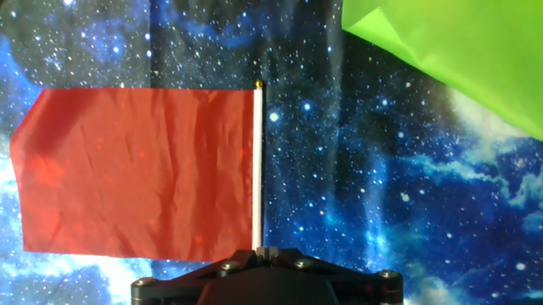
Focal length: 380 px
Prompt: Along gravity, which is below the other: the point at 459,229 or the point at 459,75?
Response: The point at 459,229.

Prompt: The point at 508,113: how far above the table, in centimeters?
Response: 1.7 cm.

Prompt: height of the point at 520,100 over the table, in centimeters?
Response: 1.9 cm.

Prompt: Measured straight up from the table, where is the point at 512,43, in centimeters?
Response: 1.7 cm.

